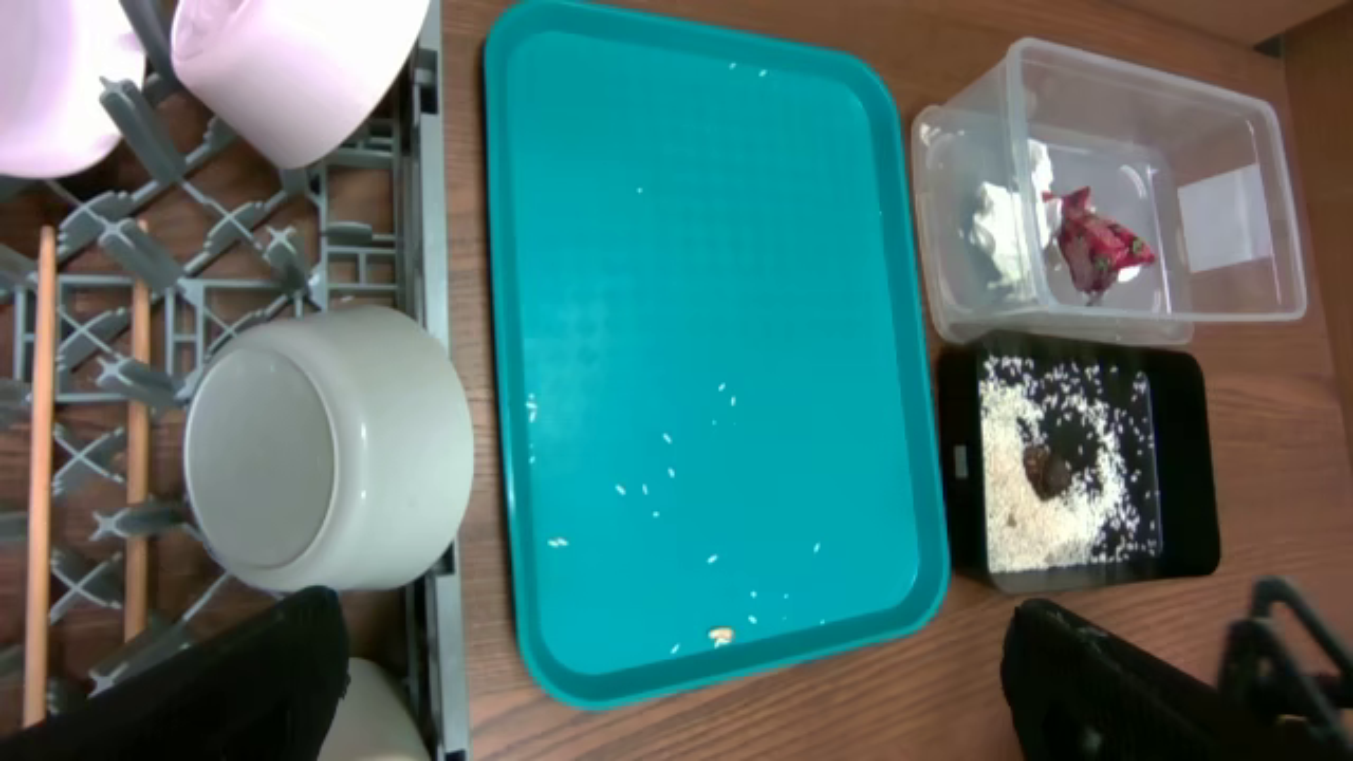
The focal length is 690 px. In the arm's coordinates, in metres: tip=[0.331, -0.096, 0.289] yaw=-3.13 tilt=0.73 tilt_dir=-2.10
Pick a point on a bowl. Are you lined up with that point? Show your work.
Bowl: at (328, 476)
Where the gripper would land if lowered straight down: (466, 534)
Error right in the picture ≈ -0.049 m
Error up in the picture ≈ 0.022 m
Picture right, in the arm's axes = (cos(yaw), sin(yaw)) = (cos(-3.13), sin(-3.13)) = (-1.000, -0.012)
Picture up, in the arm's axes = (-sin(yaw), cos(yaw)) = (0.012, -1.000)
Move = error right * picture right + error up * picture up = -0.049 * (-1.000, -0.012) + 0.022 * (0.012, -1.000) = (0.049, -0.021) m
New position = tip + move = (0.331, -0.096) + (0.049, -0.021) = (0.380, -0.117) m
Distance to move = sqrt(0.049^2 + (-0.021)^2) = 0.053 m
Lined up (within 0.02 m)? 0.053 >= 0.02, so no
